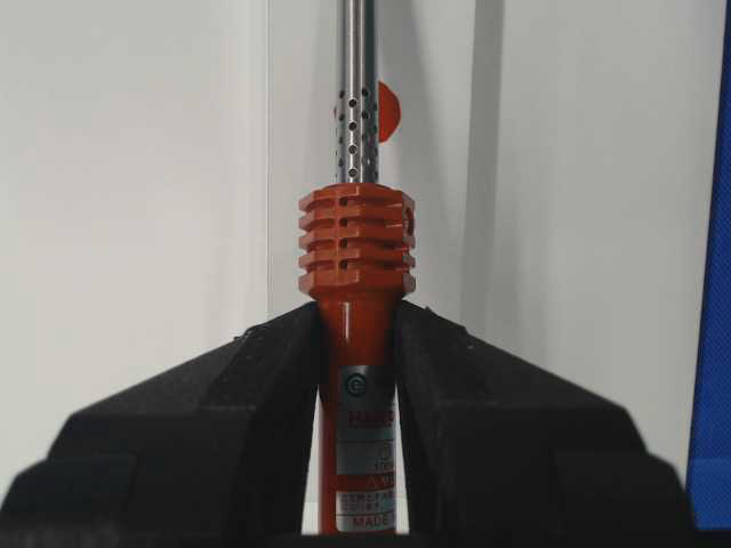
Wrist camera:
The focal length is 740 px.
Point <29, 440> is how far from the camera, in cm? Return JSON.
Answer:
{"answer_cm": 22.6}
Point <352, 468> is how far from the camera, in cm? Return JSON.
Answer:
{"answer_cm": 15.0}
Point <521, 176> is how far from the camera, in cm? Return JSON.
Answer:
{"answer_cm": 23.2}
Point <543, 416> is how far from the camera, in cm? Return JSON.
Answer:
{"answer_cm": 8.1}
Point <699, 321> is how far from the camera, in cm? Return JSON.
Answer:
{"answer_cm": 24.8}
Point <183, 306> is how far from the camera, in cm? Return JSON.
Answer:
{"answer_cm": 22.5}
